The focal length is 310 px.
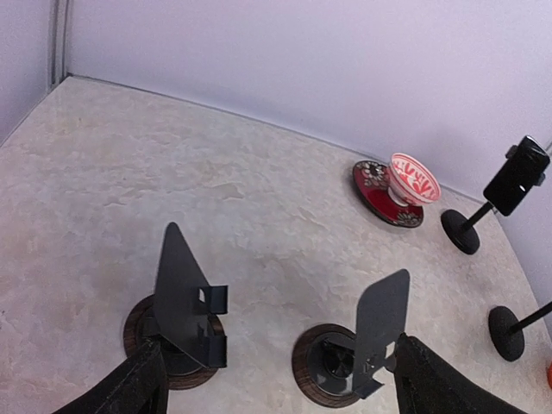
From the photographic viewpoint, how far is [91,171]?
326 mm

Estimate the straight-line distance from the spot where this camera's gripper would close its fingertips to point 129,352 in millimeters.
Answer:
192

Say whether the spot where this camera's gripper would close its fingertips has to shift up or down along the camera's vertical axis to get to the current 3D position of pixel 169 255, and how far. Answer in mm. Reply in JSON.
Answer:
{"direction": "up", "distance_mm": 25}

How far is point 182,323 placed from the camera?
6.30 inches

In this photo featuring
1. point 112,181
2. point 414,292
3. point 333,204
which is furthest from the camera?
point 333,204

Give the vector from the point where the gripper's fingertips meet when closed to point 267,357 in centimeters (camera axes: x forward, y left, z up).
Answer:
(17.5, 1.0, -9.4)

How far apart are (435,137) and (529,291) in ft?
1.522

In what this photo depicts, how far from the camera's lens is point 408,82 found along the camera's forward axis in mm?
520

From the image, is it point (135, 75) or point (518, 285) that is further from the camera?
point (518, 285)

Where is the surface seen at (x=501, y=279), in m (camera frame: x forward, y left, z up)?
(0.534, -0.496, -0.161)

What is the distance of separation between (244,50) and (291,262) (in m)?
0.360

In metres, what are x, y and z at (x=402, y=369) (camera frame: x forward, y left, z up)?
(0.087, -0.042, -0.055)

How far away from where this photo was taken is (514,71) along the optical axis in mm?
479

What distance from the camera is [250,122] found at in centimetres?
52.6

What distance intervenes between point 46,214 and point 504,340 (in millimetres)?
695

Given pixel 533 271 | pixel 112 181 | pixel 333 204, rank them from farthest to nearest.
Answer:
pixel 533 271, pixel 333 204, pixel 112 181

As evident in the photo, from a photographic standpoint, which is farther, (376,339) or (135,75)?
(135,75)

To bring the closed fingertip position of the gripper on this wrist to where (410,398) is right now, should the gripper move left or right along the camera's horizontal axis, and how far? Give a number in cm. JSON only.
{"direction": "right", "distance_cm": 4.2}

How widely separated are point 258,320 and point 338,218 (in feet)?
0.695

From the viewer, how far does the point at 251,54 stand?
479mm

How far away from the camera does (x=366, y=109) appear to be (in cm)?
56.9

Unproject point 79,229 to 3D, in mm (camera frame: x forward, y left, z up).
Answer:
(274, 207, -24)

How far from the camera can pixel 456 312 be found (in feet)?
1.346

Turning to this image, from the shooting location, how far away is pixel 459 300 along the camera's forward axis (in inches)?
16.98

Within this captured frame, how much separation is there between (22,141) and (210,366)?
0.376 m

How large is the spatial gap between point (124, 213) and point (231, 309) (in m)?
0.158
